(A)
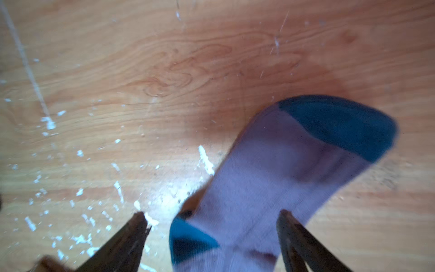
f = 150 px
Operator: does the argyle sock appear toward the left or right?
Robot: right
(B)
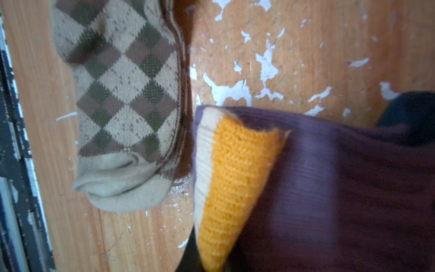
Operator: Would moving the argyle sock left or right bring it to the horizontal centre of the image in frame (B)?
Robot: right
